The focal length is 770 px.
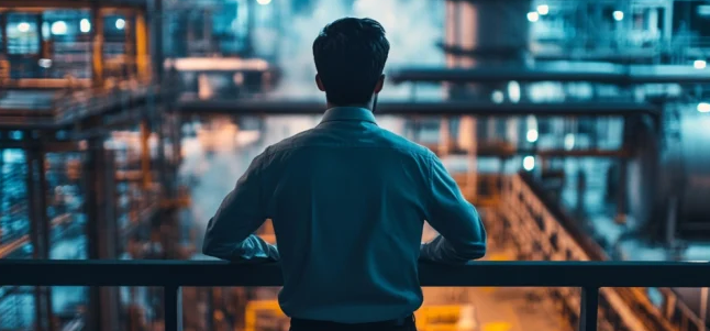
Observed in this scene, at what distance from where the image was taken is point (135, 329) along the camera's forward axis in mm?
8855

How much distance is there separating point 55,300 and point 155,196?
7.38 feet

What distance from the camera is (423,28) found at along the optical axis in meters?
23.9

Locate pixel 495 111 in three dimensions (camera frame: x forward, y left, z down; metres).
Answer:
(11.30, -2.07, -0.79)

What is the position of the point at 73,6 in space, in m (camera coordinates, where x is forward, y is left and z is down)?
(8.07, 2.98, -1.68)

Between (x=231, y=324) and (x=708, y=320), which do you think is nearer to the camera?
(x=708, y=320)

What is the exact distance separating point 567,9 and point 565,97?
4607 mm

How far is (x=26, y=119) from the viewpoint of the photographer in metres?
7.00

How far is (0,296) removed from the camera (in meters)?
7.39

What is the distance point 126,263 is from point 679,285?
1.20 m

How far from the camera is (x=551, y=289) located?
35.2ft

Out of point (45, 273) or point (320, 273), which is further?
point (45, 273)

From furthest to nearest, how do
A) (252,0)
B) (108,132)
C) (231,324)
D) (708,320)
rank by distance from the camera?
(252,0)
(231,324)
(108,132)
(708,320)

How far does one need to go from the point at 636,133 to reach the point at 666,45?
5.59 meters

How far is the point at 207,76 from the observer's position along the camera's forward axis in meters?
17.6

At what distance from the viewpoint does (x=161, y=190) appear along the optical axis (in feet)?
35.6

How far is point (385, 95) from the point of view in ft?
60.0

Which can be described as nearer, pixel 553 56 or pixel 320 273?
pixel 320 273

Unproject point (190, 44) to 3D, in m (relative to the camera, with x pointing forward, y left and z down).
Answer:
(18.34, 3.94, -2.90)

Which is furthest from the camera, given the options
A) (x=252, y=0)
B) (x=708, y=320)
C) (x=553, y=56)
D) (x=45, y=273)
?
(x=252, y=0)

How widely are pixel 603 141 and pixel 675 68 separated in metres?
4.81

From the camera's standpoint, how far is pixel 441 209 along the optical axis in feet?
4.65

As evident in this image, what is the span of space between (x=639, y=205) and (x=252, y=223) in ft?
28.3
